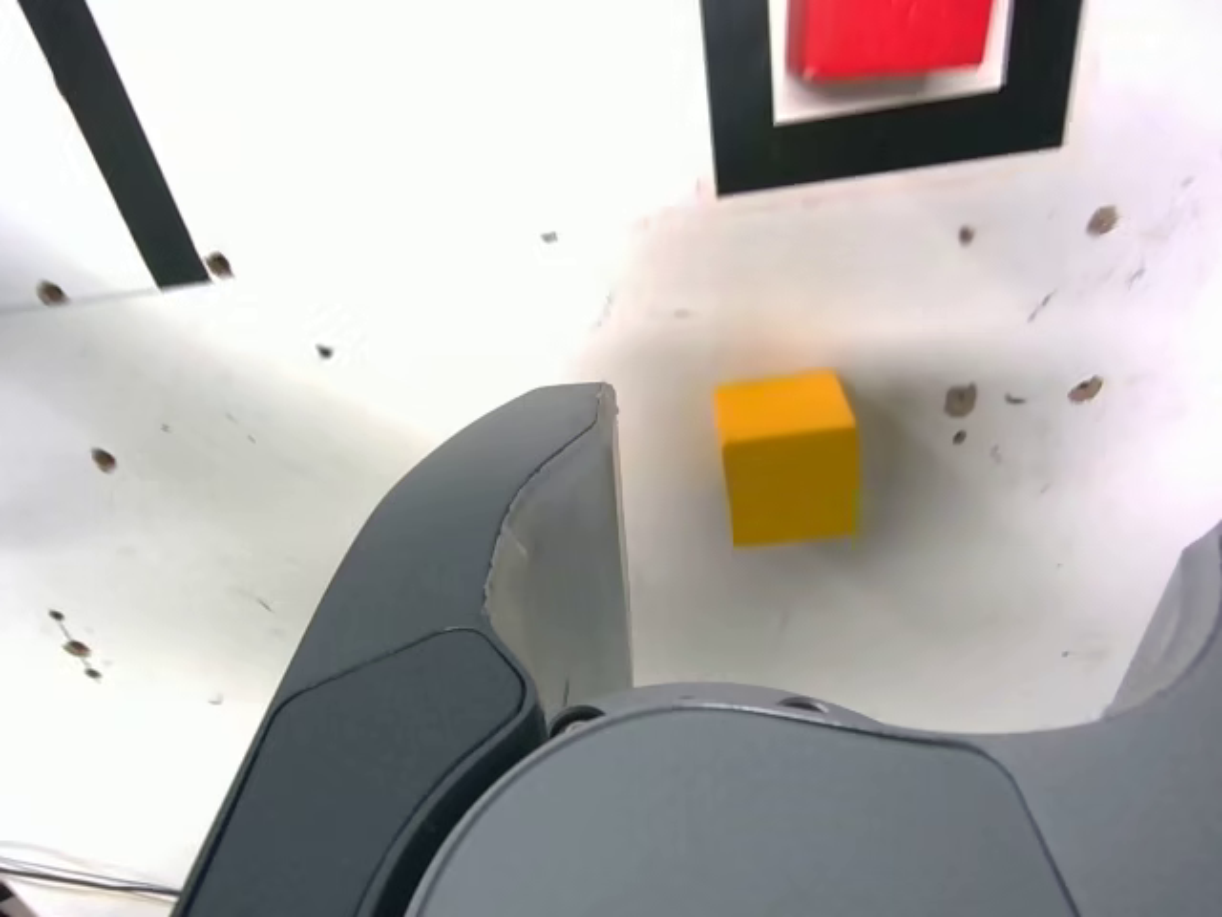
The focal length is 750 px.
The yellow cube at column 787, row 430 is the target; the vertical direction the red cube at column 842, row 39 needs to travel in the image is down.
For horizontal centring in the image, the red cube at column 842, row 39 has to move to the left.
